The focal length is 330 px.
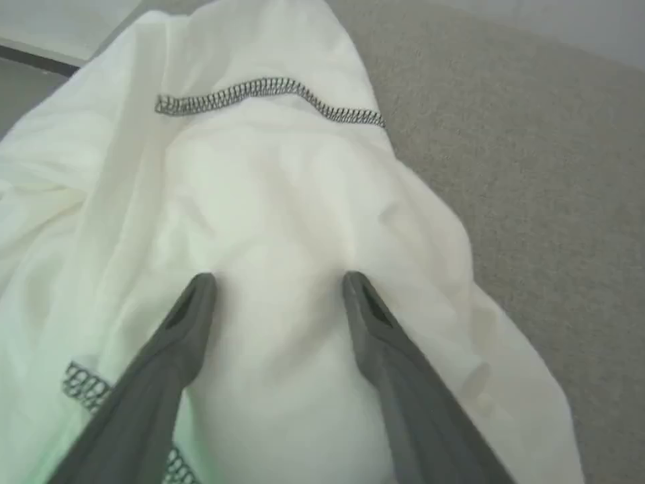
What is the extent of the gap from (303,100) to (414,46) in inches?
4.79

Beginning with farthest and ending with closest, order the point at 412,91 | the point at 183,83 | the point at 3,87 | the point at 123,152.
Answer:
the point at 3,87 → the point at 412,91 → the point at 183,83 → the point at 123,152

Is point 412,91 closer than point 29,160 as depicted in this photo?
No

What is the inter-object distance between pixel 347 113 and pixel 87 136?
0.389 ft

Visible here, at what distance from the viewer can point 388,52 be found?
0.225 metres

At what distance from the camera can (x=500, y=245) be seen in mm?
163

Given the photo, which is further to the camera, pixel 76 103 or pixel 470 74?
pixel 470 74

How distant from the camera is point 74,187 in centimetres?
12.3

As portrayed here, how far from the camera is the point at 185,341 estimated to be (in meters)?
0.076

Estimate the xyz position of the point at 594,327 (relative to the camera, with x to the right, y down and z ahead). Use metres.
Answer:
(0.116, 0.036, 0.149)

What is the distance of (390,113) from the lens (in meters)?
0.196

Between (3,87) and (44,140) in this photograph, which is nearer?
(44,140)

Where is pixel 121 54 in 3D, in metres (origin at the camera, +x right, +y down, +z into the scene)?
(-0.092, -0.086, 0.140)

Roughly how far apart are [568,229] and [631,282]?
0.035m

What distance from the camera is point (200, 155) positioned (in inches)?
5.12

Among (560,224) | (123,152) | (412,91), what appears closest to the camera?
(123,152)

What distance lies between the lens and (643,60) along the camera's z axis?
1.075 feet

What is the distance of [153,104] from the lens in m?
0.135

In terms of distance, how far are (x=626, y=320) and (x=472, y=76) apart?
0.530ft

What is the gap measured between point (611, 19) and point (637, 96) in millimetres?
137

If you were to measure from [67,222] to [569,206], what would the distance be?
233mm

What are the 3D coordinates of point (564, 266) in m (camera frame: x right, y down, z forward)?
(0.111, 0.011, 0.161)

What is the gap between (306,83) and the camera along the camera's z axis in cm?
16.8
